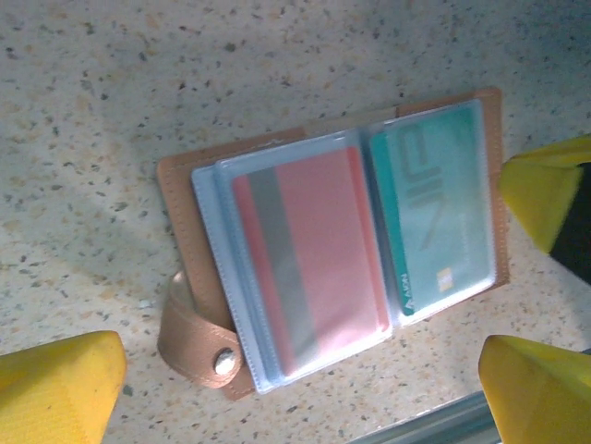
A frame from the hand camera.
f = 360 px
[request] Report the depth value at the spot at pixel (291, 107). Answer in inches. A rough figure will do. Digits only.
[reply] 6
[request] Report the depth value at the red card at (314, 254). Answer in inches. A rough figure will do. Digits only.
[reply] 6
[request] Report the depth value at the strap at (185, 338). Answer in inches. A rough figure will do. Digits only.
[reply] 5
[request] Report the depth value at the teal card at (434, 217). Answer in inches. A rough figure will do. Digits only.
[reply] 7
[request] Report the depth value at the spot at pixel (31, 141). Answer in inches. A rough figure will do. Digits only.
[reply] 5
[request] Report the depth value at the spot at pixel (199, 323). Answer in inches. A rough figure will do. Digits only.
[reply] 5
